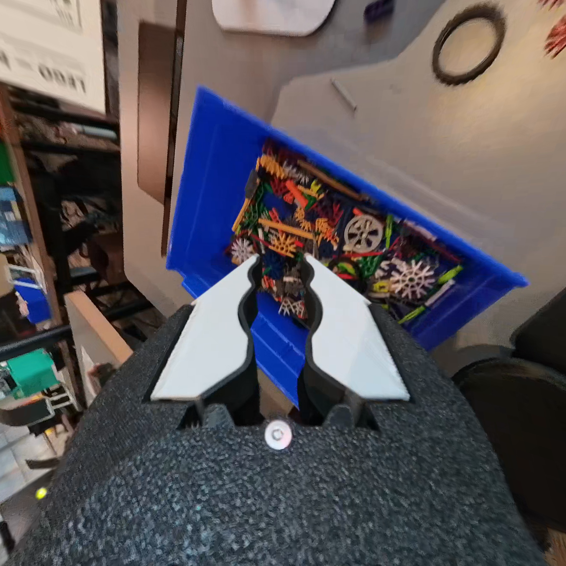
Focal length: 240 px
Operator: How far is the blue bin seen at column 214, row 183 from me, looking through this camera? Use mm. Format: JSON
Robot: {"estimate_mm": 281}
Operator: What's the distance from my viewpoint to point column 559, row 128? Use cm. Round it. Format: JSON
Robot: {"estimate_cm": 17}
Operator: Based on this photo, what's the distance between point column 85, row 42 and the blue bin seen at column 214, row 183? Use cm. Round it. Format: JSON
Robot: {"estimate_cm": 14}
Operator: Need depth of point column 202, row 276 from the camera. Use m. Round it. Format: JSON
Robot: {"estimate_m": 0.33}
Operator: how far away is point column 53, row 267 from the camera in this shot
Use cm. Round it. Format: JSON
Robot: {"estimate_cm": 159}
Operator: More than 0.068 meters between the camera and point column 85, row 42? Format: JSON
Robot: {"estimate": true}
